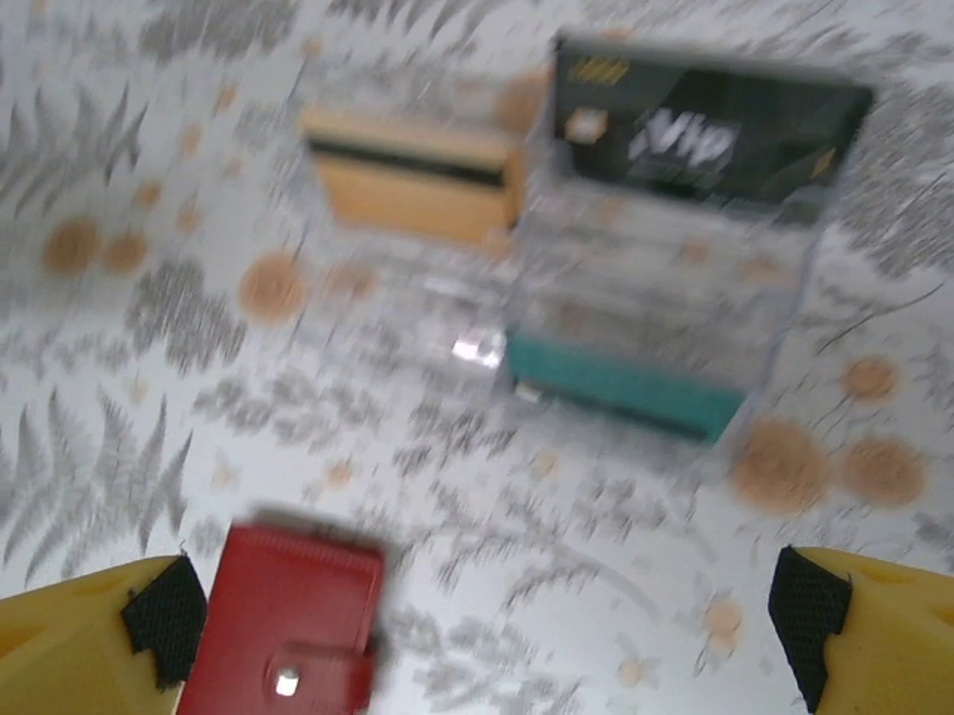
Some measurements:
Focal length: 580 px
1. left or right for the teal card located at column 626, row 392
A) right
B) left
A) right
2. How far must the end effector travel sideways and vertically to aim directly at the black card located at column 714, row 136?
A) right: 7 cm, up: 6 cm
B) left: 7 cm, up: 6 cm
C) right: 7 cm, down: 6 cm
D) left: 7 cm, down: 6 cm
A) right: 7 cm, up: 6 cm
3. the 3d offset from hand to the tan card located at column 418, row 191 in hand frame
A) right: 2 cm, up: 3 cm, forward: 16 cm
B) left: 2 cm, up: 3 cm, forward: 16 cm
C) left: 2 cm, down: 3 cm, forward: 16 cm
D) right: 2 cm, down: 3 cm, forward: 16 cm
B) left: 2 cm, up: 3 cm, forward: 16 cm
4. What advance is still needed to bring the fingertips level with the teal card located at column 626, row 392?
A) 13 cm
B) 20 cm
A) 13 cm
